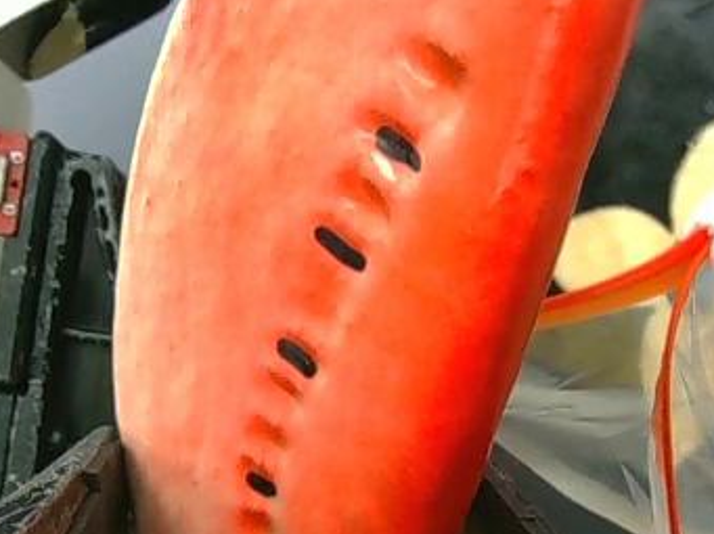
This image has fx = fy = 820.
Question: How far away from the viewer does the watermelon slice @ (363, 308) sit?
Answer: Around 9.3 centimetres.

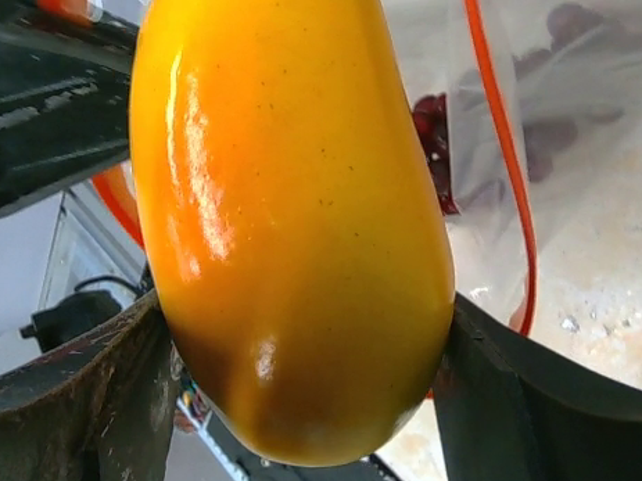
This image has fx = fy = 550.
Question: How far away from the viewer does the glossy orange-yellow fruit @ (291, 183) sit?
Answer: Around 9.3 centimetres.

